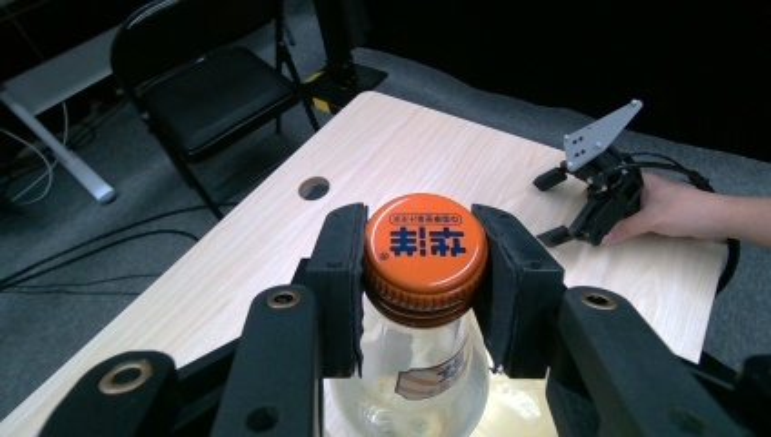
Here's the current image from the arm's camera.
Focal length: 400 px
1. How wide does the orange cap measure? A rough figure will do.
3 cm
